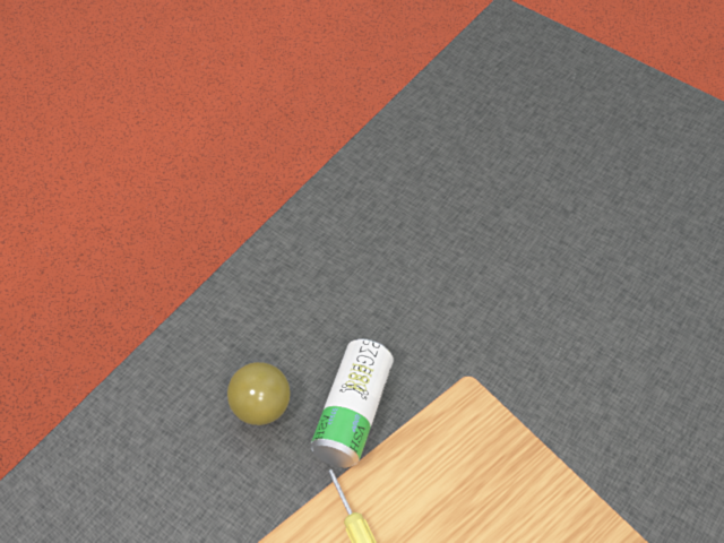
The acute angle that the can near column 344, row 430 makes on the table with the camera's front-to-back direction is 15 degrees.
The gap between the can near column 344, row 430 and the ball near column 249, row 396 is 3.8 cm.
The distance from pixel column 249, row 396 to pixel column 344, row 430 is 10.4 cm.
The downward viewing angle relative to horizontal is 55 degrees.
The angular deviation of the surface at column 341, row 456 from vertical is 1 degree.
